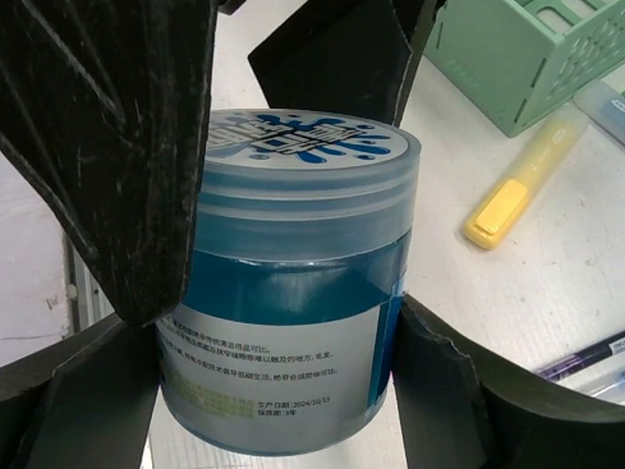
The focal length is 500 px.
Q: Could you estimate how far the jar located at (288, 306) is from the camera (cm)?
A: The depth is 9.8cm.
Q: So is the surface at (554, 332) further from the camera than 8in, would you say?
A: Yes
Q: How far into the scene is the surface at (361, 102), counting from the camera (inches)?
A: Somewhere near 6.2in.
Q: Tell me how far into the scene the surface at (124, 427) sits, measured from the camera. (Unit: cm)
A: Around 10.6cm.
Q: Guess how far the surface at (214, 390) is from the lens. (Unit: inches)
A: I'd say 4.2in.
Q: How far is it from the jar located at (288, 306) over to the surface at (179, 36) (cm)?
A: Straight line: 5.3cm.
